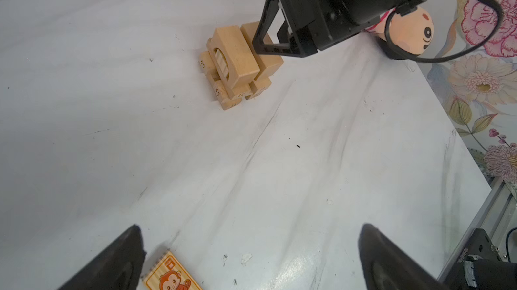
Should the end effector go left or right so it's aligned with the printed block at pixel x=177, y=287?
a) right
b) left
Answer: b) left
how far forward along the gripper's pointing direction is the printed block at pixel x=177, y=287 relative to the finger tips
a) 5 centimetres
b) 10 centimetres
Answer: a) 5 centimetres
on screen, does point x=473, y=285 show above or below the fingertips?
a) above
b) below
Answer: b) below
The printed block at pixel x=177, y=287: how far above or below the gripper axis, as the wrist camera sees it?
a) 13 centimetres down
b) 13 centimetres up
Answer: a) 13 centimetres down
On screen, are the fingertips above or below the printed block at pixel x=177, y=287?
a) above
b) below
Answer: a) above
